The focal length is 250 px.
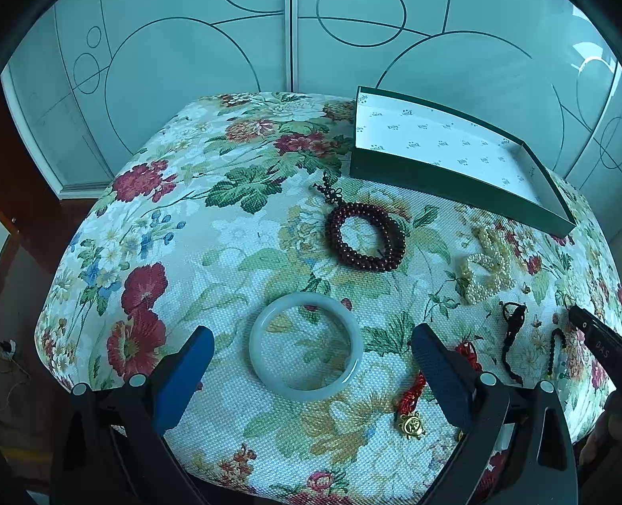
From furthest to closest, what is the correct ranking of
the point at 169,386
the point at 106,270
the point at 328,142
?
the point at 328,142 → the point at 106,270 → the point at 169,386

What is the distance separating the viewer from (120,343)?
138 mm

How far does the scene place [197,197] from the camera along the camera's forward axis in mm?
221

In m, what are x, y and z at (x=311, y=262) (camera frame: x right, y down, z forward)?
(0.000, 0.007, 0.181)

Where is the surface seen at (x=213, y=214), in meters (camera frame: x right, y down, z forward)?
(-0.088, -0.035, 0.208)

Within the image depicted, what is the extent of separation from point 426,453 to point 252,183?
0.269 m

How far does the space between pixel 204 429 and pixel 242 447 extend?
0.027 meters

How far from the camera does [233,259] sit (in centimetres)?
18.2

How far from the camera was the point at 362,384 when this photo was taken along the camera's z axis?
13.3cm

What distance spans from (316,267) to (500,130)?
1.405 feet

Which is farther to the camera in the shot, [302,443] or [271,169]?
[271,169]

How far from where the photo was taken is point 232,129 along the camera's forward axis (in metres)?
0.295

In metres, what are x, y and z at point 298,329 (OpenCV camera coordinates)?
(-0.008, 0.050, 0.153)

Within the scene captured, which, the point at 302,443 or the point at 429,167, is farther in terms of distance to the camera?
the point at 429,167

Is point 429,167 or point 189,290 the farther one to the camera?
point 429,167

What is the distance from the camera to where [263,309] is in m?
0.160

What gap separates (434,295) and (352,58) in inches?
16.57

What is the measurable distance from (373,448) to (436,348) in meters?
0.084

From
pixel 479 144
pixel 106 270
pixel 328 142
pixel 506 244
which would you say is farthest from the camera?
pixel 479 144

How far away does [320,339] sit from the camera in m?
0.150

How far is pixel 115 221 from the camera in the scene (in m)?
0.206

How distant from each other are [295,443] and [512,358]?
0.581 ft

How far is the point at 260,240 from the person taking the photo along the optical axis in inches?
7.54
